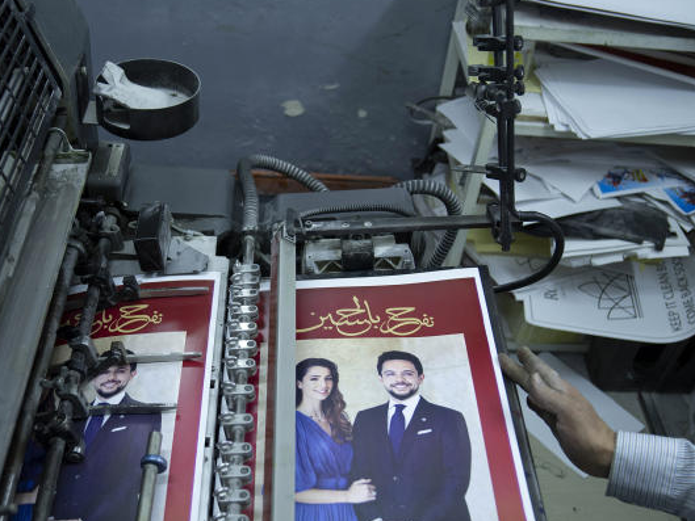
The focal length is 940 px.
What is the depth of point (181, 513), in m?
1.10
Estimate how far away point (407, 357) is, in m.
1.29
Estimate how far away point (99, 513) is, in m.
1.13
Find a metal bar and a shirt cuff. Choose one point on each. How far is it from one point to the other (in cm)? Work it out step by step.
Metal bar: pixel (235, 444), depth ≈ 113.3 cm
Shirt cuff: pixel (644, 469), depth ≈ 120.8 cm
Difference across the image ≈ 52.2 cm
Depth difference = 120.8 − 113.3 = 7.5 cm
Distance = √(difference across the image² + depth difference²) = √(52.2² + 7.5²) = 52.7 cm
